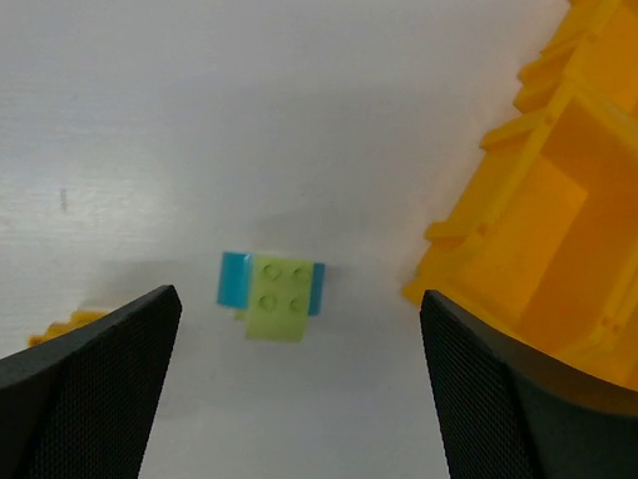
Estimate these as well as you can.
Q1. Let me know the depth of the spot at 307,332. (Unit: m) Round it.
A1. Approx. 0.36 m

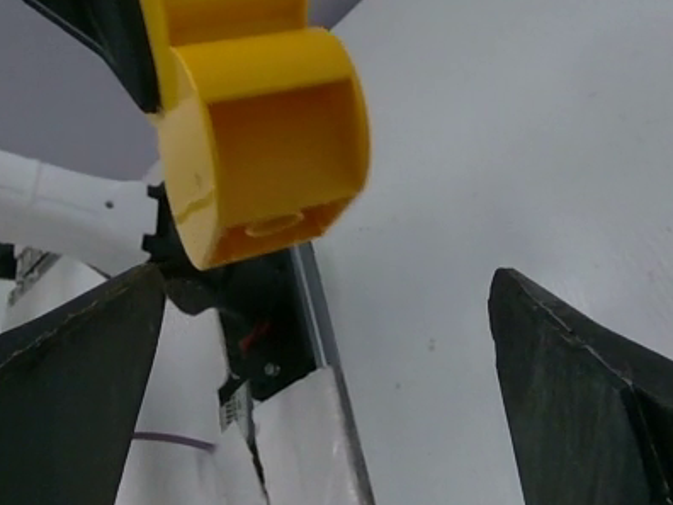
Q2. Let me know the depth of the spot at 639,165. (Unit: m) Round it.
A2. Approx. 0.42 m

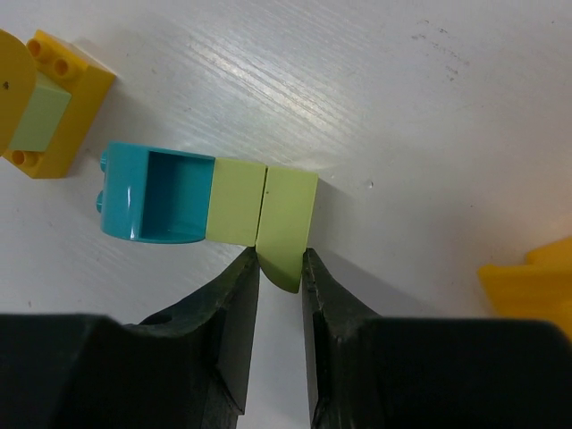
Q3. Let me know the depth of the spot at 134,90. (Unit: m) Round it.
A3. Approx. 0.17 m

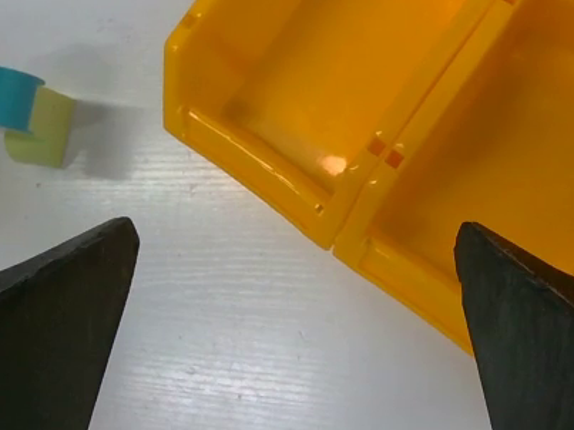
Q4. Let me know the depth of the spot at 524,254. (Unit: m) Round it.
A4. Approx. 0.12 m

